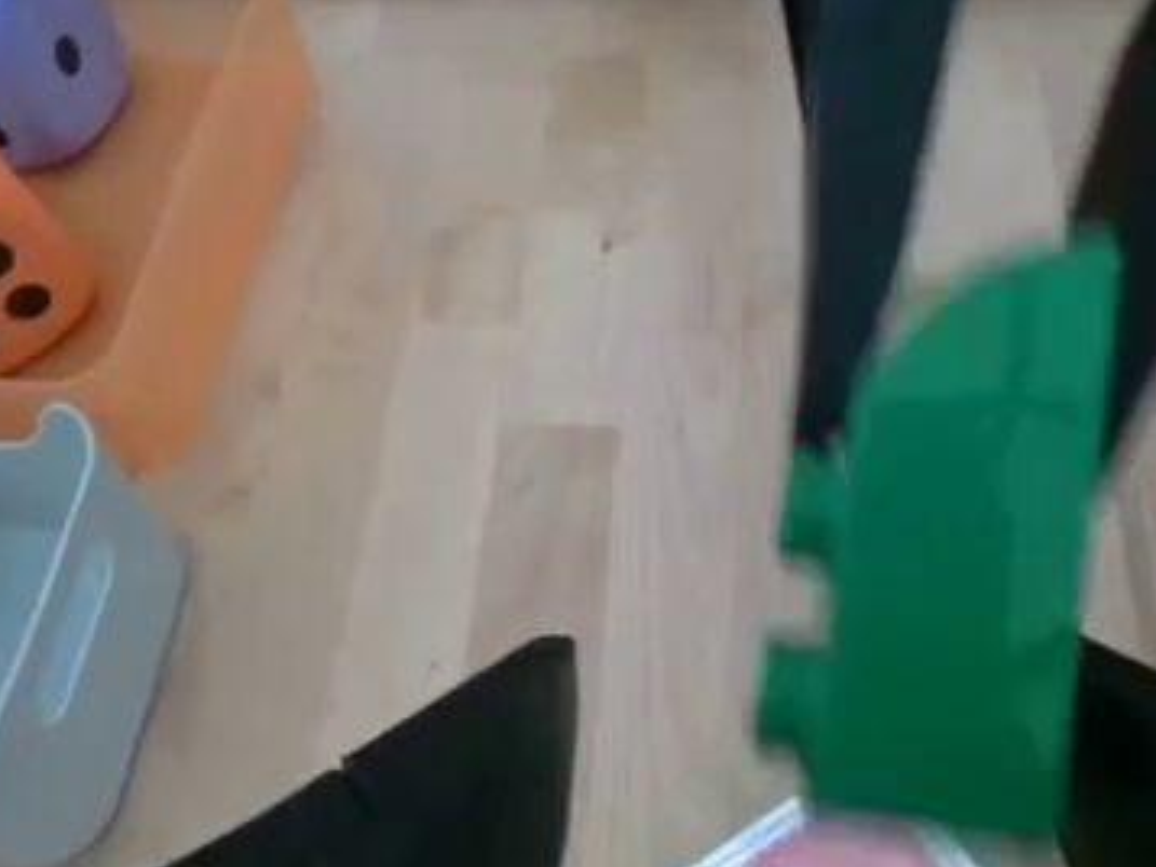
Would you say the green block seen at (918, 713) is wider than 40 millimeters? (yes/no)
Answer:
no
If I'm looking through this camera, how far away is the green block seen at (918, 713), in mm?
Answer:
81
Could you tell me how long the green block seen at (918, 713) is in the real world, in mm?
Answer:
41
